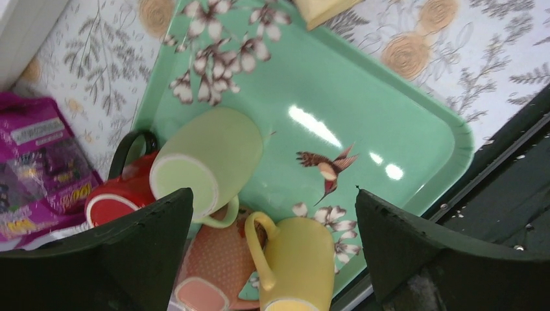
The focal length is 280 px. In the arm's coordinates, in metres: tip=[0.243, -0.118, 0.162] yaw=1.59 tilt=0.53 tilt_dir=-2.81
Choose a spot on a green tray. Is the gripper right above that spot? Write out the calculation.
Green tray: at (325, 100)
Going straight down, the gripper lands at: (299, 124)
Gap right in the picture: about 0.024 m
Gap up in the picture: about 0.026 m
Picture right, in the arm's axes = (cos(yaw), sin(yaw)) = (cos(1.59), sin(1.59)) = (-0.019, 1.000)
Picture up, in the arm's axes = (-sin(yaw), cos(yaw)) = (-1.000, -0.019)
Move = gap right * picture right + gap up * picture up = 0.024 * (-0.019, 1.000) + 0.026 * (-1.000, -0.019) = (-0.026, 0.024) m
New position = tip + move = (0.243, -0.118) + (-0.026, 0.024) = (0.217, -0.094) m
Distance to move = sqrt((-0.026)^2 + 0.024^2) = 0.035 m
Lined up (within 0.02 m)? 0.035 >= 0.02, so no
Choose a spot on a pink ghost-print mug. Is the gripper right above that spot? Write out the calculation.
Pink ghost-print mug: at (216, 269)
Going straight down, the gripper lands at: (299, 124)
Gap right in the picture: about -0.064 m
Gap up in the picture: about -0.120 m
Picture right, in the arm's axes = (cos(yaw), sin(yaw)) = (cos(1.59), sin(1.59)) = (-0.019, 1.000)
Picture up, in the arm's axes = (-sin(yaw), cos(yaw)) = (-1.000, -0.019)
Move = gap right * picture right + gap up * picture up = -0.064 * (-0.019, 1.000) + (-0.120) * (-1.000, -0.019) = (0.121, -0.062) m
New position = tip + move = (0.243, -0.118) + (0.121, -0.062) = (0.364, -0.180) m
Distance to move = sqrt(0.121^2 + (-0.062)^2) = 0.136 m
Lined up (within 0.02 m)? 0.136 >= 0.02, so no
